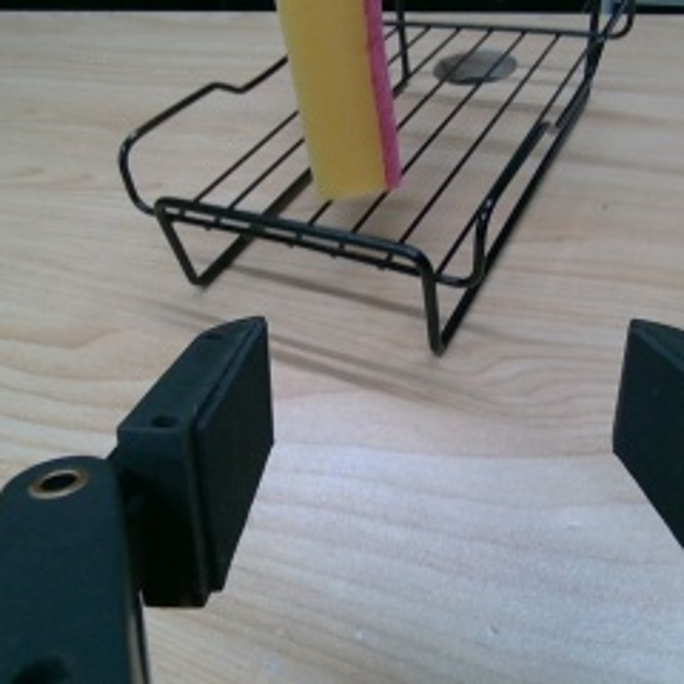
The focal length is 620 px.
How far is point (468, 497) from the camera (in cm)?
17.4
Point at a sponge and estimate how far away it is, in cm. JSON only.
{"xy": [349, 166], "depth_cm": 21.1}
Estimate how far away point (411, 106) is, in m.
0.346
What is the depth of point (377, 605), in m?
0.157
